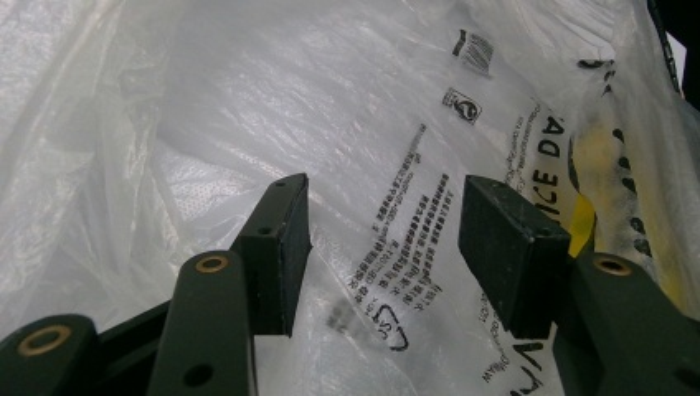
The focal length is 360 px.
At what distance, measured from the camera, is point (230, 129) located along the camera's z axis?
13.7 centimetres

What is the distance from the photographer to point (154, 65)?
0.137 m

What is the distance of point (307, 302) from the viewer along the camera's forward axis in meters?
0.120

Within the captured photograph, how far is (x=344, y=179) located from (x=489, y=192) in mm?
66

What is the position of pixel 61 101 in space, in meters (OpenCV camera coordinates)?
(-0.096, -0.032, 0.118)

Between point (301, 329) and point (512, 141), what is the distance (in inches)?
5.93

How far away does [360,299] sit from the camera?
12.6cm

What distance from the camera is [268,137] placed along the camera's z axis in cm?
14.1

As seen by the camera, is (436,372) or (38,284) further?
(436,372)

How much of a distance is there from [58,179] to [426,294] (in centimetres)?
12.8

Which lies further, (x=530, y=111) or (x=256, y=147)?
(x=530, y=111)

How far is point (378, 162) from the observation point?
0.157 m

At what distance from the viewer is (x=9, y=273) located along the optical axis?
96mm

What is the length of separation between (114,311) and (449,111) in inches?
6.53

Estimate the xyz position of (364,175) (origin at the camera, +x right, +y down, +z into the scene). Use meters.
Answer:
(0.006, -0.009, 0.151)

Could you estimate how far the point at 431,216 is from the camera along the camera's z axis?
0.155 m

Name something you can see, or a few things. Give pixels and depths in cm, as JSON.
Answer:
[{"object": "printed bag", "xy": [364, 122], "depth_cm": 16.3}]

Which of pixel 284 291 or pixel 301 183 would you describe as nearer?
pixel 284 291
